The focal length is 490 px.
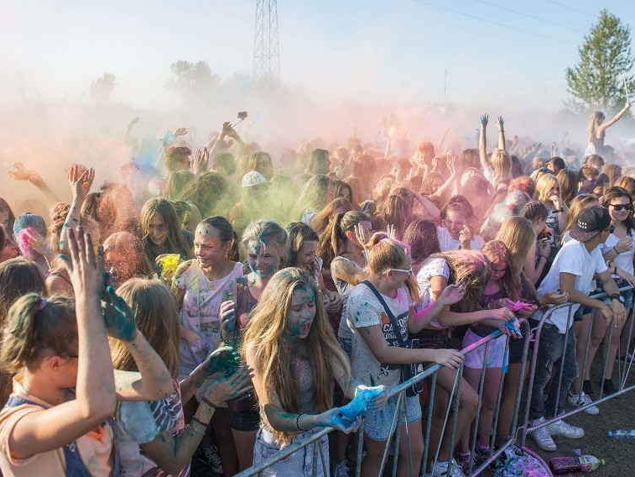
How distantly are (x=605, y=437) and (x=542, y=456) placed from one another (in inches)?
28.7

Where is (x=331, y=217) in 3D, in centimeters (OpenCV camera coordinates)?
(13, -19, 437)

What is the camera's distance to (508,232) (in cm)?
393

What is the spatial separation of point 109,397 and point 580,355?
465cm

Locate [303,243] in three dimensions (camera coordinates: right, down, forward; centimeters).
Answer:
(-10, 4, 357)

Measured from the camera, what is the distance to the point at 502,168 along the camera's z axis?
6.80 m

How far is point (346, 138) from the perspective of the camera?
17547mm

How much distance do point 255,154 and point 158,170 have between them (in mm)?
1963

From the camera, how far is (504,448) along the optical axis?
12.3ft

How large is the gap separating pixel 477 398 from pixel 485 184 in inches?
131

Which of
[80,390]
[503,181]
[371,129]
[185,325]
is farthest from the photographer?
[371,129]

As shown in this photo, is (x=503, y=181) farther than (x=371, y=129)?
No

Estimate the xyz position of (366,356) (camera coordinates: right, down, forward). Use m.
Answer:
(0.31, 0.74, 3.10)

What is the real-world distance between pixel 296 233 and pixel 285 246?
0.66ft

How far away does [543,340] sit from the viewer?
4218 mm

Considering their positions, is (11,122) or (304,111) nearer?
(11,122)

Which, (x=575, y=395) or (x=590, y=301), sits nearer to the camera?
(x=590, y=301)

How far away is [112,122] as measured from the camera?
1093cm

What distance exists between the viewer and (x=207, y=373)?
2.32m

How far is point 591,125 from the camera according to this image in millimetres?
12513

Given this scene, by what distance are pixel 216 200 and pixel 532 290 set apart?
10.8 ft

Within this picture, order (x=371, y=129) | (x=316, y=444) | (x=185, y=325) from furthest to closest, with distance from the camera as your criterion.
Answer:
(x=371, y=129)
(x=185, y=325)
(x=316, y=444)

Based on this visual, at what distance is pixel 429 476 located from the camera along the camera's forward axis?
3.54m
